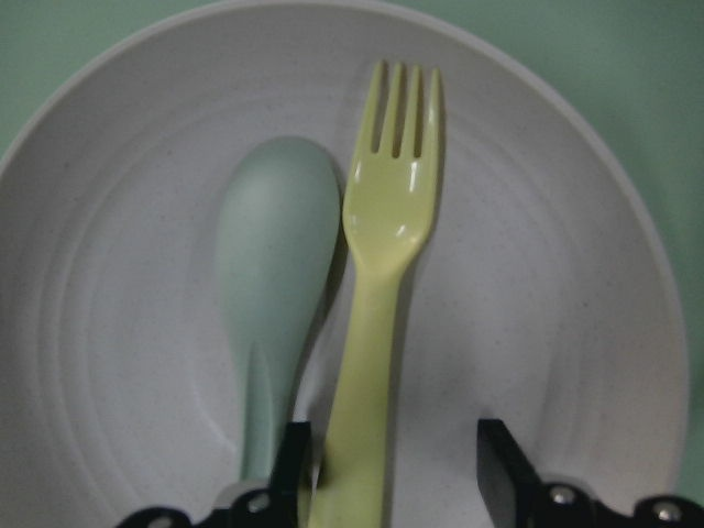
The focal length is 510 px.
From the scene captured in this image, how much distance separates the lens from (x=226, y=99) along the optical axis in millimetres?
144

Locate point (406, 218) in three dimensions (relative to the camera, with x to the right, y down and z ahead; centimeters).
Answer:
(1.5, -1.3, 14.3)

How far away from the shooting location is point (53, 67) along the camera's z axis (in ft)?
0.54

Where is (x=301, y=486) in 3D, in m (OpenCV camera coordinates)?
(-0.013, 0.057, 0.132)

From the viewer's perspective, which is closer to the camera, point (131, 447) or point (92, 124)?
point (92, 124)

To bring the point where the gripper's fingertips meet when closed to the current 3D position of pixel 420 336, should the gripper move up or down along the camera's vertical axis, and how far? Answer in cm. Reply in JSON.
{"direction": "up", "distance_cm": 3.7}

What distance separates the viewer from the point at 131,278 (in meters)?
0.16

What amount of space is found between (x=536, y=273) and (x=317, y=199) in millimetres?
64

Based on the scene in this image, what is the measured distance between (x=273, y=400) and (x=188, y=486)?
1.78 inches

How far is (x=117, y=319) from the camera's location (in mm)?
161

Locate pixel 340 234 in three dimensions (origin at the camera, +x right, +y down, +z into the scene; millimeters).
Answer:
(-4, -9, 151)

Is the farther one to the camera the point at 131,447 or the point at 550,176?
the point at 131,447

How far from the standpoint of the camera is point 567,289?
0.457 ft

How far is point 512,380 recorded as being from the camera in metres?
0.15

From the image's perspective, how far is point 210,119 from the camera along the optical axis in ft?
0.48

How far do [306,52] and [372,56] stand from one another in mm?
18

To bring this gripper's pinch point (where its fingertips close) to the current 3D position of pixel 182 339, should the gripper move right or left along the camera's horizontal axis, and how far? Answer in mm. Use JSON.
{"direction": "left", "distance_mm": 66}

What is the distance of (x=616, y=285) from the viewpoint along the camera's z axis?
131mm

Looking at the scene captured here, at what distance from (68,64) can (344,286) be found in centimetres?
11.4

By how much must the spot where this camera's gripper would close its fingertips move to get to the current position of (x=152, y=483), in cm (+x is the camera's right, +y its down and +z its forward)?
(-7.8, 1.4, 0.7)

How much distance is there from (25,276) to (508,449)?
0.483ft

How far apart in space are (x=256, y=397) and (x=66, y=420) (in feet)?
0.22

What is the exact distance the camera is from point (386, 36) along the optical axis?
5.08 inches

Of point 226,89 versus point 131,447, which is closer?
point 226,89

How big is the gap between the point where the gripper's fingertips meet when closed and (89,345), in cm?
10.2
